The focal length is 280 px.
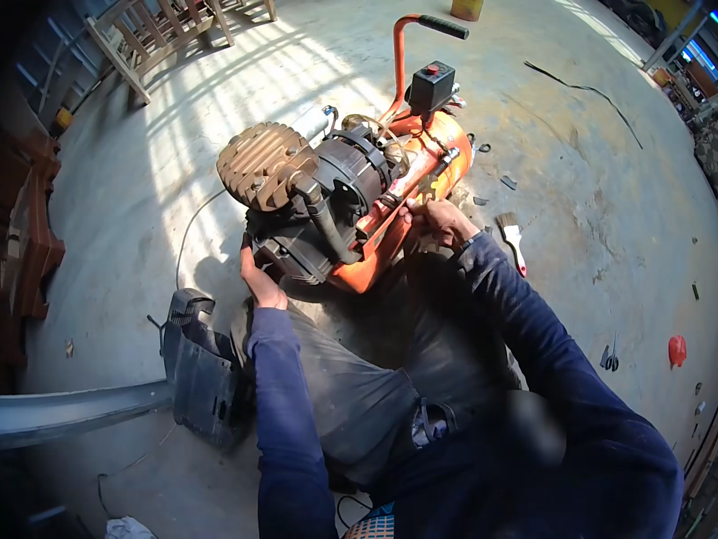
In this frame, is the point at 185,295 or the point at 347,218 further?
the point at 185,295

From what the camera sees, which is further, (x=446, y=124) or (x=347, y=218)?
(x=446, y=124)

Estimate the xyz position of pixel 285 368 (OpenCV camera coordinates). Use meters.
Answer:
(-0.105, 0.137, 0.363)

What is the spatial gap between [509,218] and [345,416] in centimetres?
73.1

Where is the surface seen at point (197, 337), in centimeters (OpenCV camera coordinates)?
(-48.7, 19.5, 70.7)

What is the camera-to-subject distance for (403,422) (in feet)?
1.268

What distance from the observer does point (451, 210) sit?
39.5 centimetres

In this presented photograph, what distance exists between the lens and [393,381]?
435 millimetres

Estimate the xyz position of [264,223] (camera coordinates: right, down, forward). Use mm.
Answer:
(-127, -62, 352)

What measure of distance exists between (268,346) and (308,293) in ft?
1.337

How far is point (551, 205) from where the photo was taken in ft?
2.586

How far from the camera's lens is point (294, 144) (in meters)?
0.262

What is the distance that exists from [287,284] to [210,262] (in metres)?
0.294

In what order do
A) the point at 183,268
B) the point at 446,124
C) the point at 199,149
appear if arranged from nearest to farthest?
1. the point at 446,124
2. the point at 183,268
3. the point at 199,149

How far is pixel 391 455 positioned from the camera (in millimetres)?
363

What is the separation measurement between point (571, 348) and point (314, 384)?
383mm

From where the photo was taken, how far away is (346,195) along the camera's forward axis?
340 millimetres

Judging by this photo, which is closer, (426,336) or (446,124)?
(426,336)

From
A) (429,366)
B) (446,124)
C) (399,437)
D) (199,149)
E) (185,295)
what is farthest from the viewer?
(199,149)

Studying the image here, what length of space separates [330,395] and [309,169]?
1.072ft

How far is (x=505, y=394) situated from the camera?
0.375 m

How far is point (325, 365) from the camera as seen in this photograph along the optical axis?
42.3cm

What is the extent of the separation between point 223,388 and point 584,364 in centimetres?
69.8
